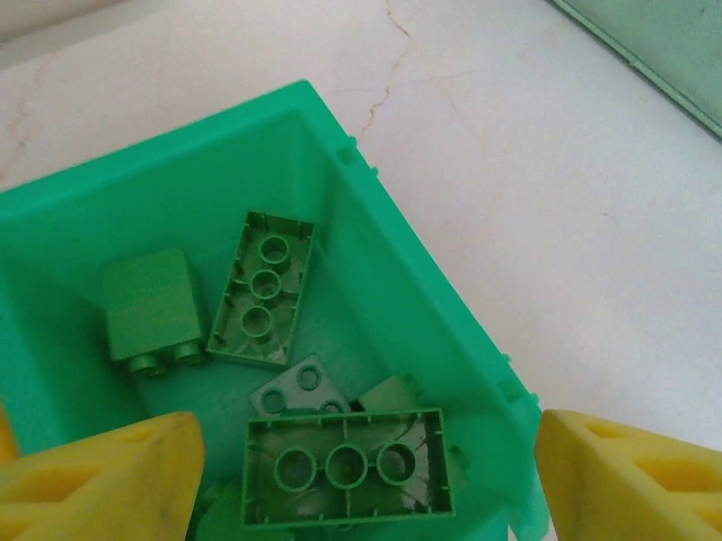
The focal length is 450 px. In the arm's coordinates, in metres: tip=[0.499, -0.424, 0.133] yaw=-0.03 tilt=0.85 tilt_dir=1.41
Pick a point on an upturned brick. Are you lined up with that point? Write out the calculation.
Upturned brick: pixel (344, 469)
Spot straight below the gripper: (346, 440)
Gap right in the picture ≈ 0.000 m
Gap up in the picture ≈ -0.008 m
Picture right, in the arm's axes = (cos(yaw), sin(yaw)) = (cos(-0.03), sin(-0.03)) = (1.000, -0.030)
Picture up, in the arm's axes = (-sin(yaw), cos(yaw)) = (0.030, 1.000)
Move = gap right × picture right + gap up × picture up = 0.000 × (1.000, -0.030) + (-0.008) × (0.030, 1.000) = (0.000, -0.008) m
Goal = tip + move = (0.499, -0.424) + (0.000, -0.008) = (0.499, -0.432) m
Distance to move = √(0.000² + (-0.008)²) = 0.008 m
Lined up (within 0.02 m)? 0.008 < 0.02, so yes
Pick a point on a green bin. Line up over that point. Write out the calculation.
Green bin: pixel (373, 225)
Spot straight below the gripper: (346, 440)
Gap right in the picture ≈ 0.007 m
Gap up in the picture ≈ 0.065 m
Picture right, in the arm's axes = (cos(yaw), sin(yaw)) = (cos(-0.03), sin(-0.03)) = (1.000, -0.030)
Picture up, in the arm's axes = (-sin(yaw), cos(yaw)) = (0.030, 1.000)
Move = gap right × picture right + gap up × picture up = 0.007 × (1.000, -0.030) + 0.065 × (0.030, 1.000) = (0.009, 0.065) m
Goal = tip + move = (0.499, -0.424) + (0.009, 0.065) = (0.508, -0.359) m
Distance to move = √(0.009² + 0.065²) = 0.066 m
Lined up already (within 0.02 m)? 0.066 ≥ 0.02, so no
